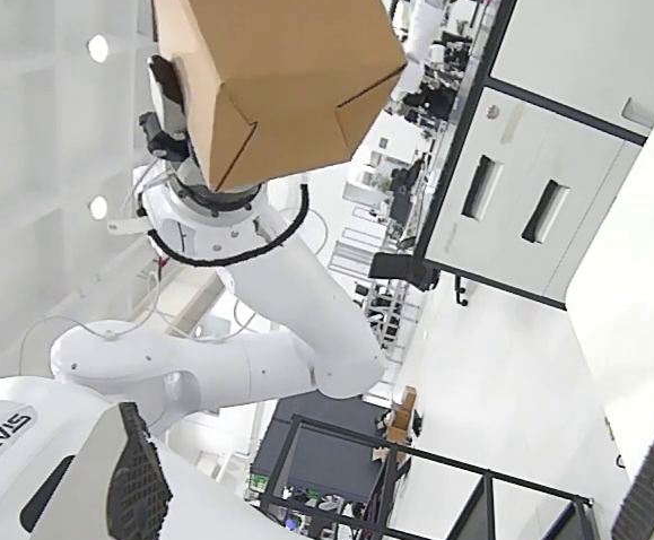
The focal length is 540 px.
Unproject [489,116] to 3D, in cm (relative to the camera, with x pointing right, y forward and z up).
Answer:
(28.1, 97.4, 27.3)

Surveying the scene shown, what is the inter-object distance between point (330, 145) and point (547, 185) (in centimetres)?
82.2

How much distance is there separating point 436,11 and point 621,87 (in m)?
1.251

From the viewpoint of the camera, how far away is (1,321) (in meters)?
5.181

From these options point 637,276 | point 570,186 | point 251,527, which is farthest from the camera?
point 570,186

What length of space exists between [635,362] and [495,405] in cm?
283.7

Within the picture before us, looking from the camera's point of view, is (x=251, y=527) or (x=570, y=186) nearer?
(x=251, y=527)

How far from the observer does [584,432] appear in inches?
78.76

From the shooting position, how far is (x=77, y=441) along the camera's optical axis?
0.433 meters

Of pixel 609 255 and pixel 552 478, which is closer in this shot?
pixel 609 255

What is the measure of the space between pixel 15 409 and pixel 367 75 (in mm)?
362

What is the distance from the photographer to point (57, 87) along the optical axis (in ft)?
17.625

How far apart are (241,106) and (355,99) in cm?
5.1

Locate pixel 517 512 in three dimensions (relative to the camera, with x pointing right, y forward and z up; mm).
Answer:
(869, 2317, -1123)

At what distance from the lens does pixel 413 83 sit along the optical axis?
6.936 feet

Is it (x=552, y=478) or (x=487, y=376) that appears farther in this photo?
(x=487, y=376)

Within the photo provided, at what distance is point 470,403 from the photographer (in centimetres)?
371.1

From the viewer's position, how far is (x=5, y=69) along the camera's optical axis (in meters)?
4.838

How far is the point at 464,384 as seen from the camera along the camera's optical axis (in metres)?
4.047

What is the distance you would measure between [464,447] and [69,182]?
14.289 ft

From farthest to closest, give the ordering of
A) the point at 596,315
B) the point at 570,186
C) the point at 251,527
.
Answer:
the point at 570,186
the point at 596,315
the point at 251,527

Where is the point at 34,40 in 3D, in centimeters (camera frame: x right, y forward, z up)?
(-232.1, 508.4, 181.9)

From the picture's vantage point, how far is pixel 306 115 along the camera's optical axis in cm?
25.4
